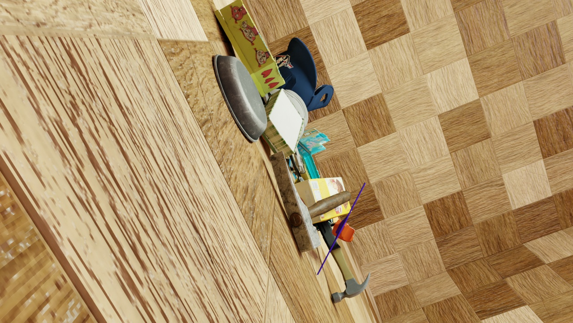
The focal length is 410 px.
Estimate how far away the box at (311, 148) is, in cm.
139.3
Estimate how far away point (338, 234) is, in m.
1.040
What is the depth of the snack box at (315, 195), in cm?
111.6
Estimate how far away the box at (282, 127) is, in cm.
103.4
